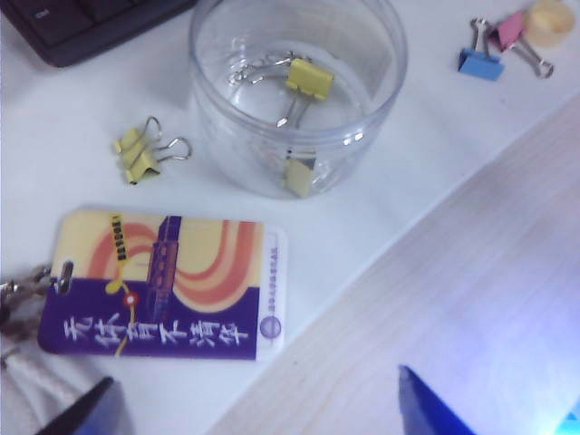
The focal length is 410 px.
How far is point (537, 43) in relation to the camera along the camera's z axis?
0.932 ft

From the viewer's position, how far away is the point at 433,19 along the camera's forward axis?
0.928 ft

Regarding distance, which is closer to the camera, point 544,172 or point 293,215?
point 293,215

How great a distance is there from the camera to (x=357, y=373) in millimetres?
258

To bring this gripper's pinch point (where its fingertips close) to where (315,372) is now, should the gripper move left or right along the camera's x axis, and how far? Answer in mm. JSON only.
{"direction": "right", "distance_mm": 20}

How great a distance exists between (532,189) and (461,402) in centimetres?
16.8

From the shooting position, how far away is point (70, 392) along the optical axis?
0.567ft

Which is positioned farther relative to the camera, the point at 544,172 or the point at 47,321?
the point at 544,172

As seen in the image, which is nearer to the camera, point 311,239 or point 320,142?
point 320,142

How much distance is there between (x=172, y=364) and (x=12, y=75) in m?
0.184

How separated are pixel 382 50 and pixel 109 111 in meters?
0.153

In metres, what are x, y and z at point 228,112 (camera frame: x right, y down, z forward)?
(-0.029, -0.044, 0.173)

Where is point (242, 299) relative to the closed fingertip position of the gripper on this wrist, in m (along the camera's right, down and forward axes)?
(-0.018, 0.002, 0.107)

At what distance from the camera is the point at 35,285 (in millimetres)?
190

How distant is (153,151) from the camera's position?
8.93 inches

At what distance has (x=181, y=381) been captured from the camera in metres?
0.191

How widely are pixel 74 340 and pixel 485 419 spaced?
9.42 inches

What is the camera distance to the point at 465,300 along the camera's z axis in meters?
0.282

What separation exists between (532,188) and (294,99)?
20.1cm

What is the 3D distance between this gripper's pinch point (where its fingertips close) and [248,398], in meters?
0.167

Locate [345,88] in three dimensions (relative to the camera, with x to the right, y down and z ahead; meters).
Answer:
(0.030, -0.081, 0.256)

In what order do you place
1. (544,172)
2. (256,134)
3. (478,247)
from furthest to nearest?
(544,172), (478,247), (256,134)

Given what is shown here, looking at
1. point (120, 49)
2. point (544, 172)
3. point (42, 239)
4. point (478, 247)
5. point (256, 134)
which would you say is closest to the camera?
point (256, 134)

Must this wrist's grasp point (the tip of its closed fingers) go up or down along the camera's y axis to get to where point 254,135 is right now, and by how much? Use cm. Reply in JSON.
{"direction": "up", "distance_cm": 7.4}

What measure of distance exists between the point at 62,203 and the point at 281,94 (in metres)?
0.135

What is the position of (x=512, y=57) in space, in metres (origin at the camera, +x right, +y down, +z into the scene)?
(0.145, -0.109, 0.280)

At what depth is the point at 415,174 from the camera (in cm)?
24.4
